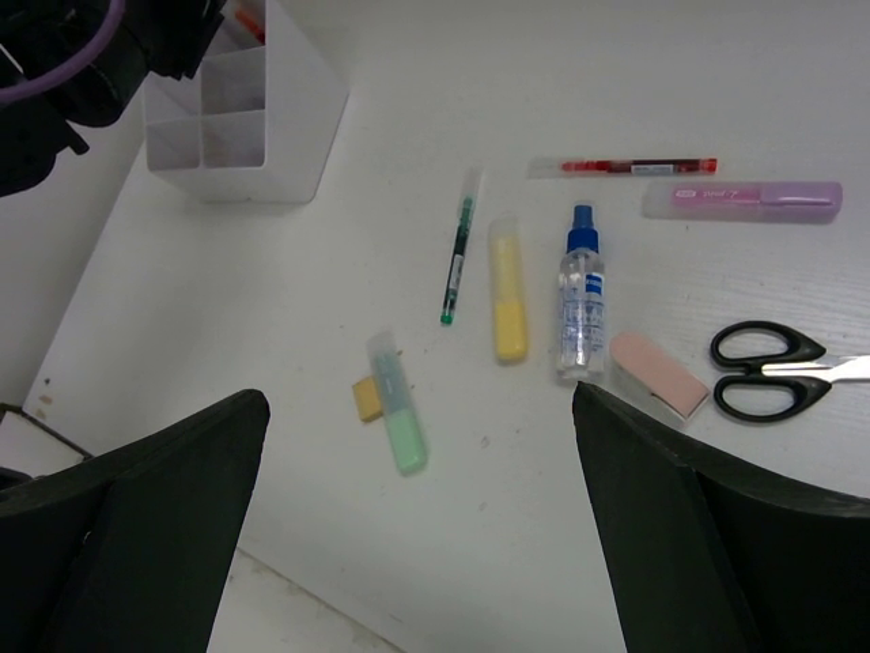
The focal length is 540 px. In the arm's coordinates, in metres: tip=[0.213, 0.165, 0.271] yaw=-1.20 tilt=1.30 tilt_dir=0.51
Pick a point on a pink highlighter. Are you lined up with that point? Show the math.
Pink highlighter: pixel (684, 200)
Where the gripper would land, going straight down: (597, 486)
Error right in the image ≈ 0.087 m
Error up in the image ≈ 0.187 m
Image right, in the arm's axes = (cos(yaw), sin(yaw)) = (cos(-1.20), sin(-1.20)) = (0.362, -0.932)
Image up, in the arm's axes = (-sin(yaw), cos(yaw)) = (0.932, 0.362)
Move = error right · image right + error up · image up = 0.087 · (0.362, -0.932) + 0.187 · (0.932, 0.362) = (0.206, -0.013) m
New position = tip + move = (0.213, 0.165) + (0.206, -0.013) = (0.419, 0.152) m
Distance to move = √(0.206² + (-0.013)²) = 0.206 m
Lined up (within 0.02 m)? 0.206 ≥ 0.02, so no
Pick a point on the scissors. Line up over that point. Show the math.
Scissors: pixel (802, 370)
Where the gripper would land, going straight down: (597, 486)
Error right in the image ≈ 0.130 m
Error up in the image ≈ 0.059 m
Image right, in the arm's axes = (cos(yaw), sin(yaw)) = (cos(-1.20), sin(-1.20)) = (0.362, -0.932)
Image up, in the arm's axes = (-sin(yaw), cos(yaw)) = (0.932, 0.362)
Move = error right · image right + error up · image up = 0.130 · (0.362, -0.932) + 0.059 · (0.932, 0.362) = (0.102, -0.100) m
New position = tip + move = (0.213, 0.165) + (0.102, -0.100) = (0.315, 0.065) m
Distance to move = √(0.102² + (-0.100)²) = 0.143 m
Lined up already (within 0.02 m)? 0.143 ≥ 0.02, so no
